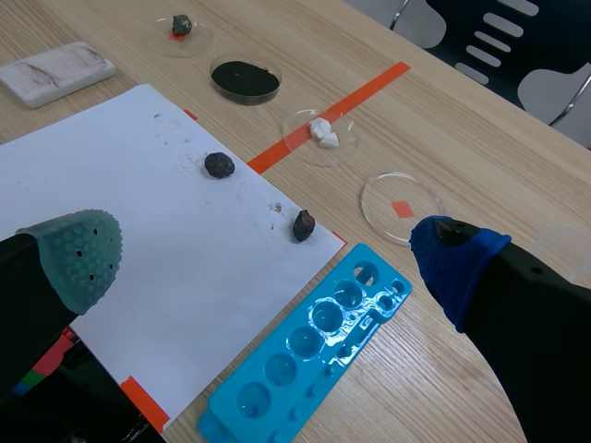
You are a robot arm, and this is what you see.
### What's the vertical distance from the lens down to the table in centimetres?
29.7 centimeters

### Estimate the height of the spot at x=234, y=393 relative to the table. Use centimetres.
7.4 centimeters

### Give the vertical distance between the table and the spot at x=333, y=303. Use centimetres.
7.4 centimeters

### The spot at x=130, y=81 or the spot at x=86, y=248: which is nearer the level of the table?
the spot at x=130, y=81

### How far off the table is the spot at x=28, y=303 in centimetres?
20.9 centimeters

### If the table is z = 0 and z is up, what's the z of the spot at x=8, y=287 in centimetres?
21.5 centimeters

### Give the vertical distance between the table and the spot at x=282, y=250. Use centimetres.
0.0 centimeters

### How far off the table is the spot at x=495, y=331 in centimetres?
22.0 centimeters

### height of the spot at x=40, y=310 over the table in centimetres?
20.5 centimeters

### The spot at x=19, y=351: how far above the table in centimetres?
20.4 centimeters

